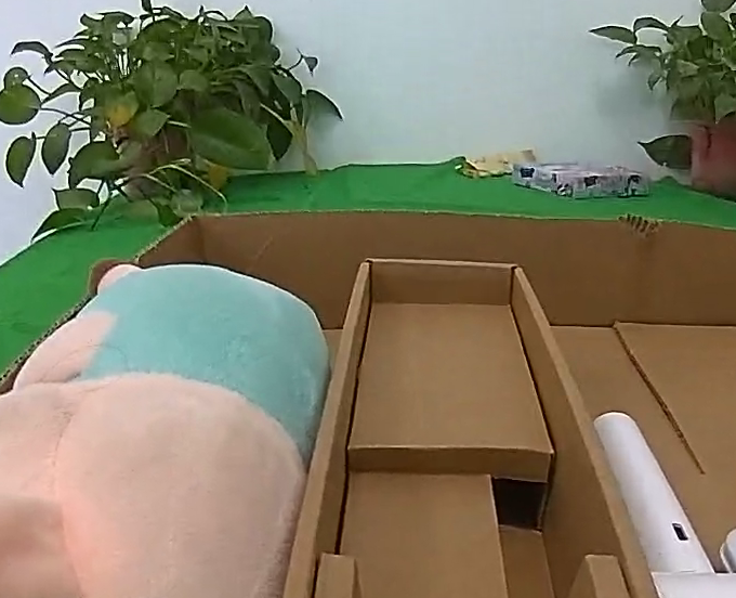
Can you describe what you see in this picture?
I see a large open cardboard box with a pink and teal plush item, a cardboard compartment and a white tube-shaped object in it, with leafy green plants and a green-covered surface behind.

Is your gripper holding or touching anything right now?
I can't clearly make out my gripper in this view, so I can't tell whether it is holding or touching anything.

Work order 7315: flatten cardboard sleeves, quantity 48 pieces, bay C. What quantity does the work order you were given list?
The work order lists 48 pieces.

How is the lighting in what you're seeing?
The scene is brightly and fairly evenly lit.

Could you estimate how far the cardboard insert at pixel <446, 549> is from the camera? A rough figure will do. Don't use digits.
one hundred eighty-four millimetres

